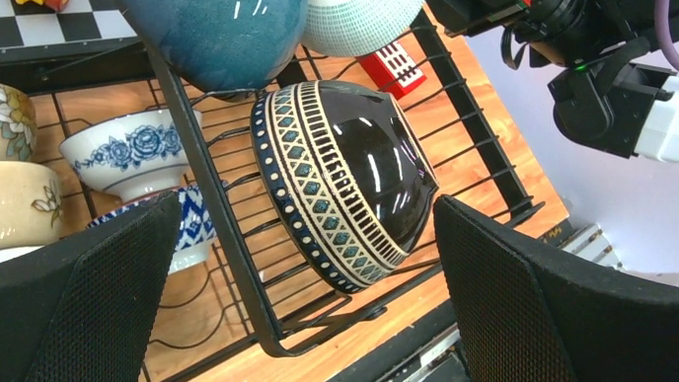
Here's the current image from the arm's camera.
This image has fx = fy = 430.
How wide does the dark bowl @ (343,165) measure, in inches?
Answer:
Roughly 2.7 inches.
Report the depth value at the dark bowl @ (343,165). Answer in inches.
Answer:
Roughly 6.9 inches.
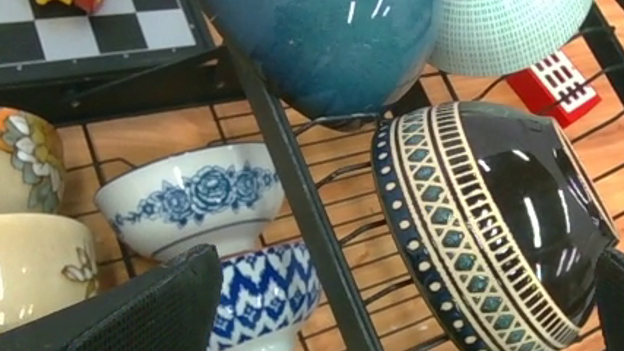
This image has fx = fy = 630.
Report the depth value at the dark bowl @ (501,223). Answer in inches.
Answer:
Roughly 7.9 inches.
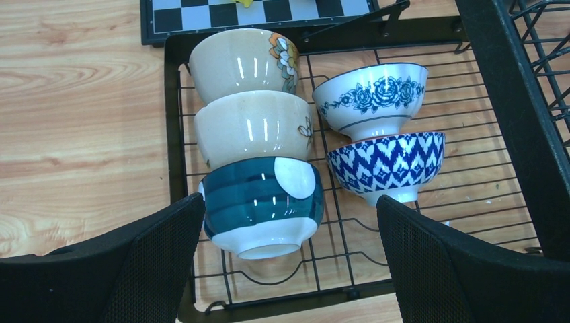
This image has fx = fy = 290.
Report the depth value at the blue-banded bowl @ (380,166). Answer in inches.
Answer:
Roughly 9.6 inches.
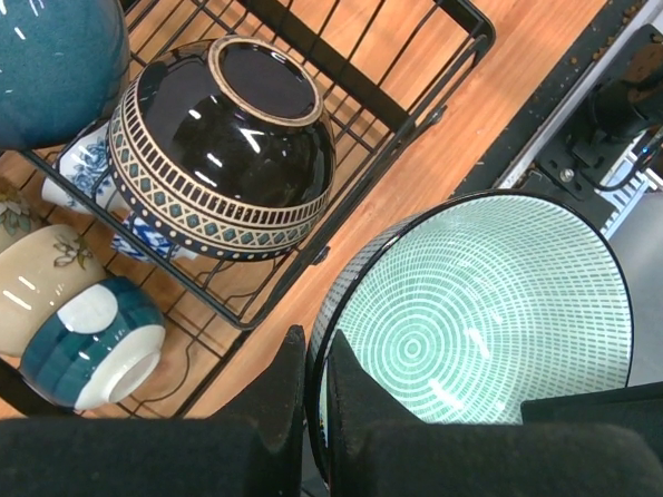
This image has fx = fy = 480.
Report the depth value at the dark patterned bowl @ (221,136). Answer in inches.
Answer:
Roughly 7.5 inches.
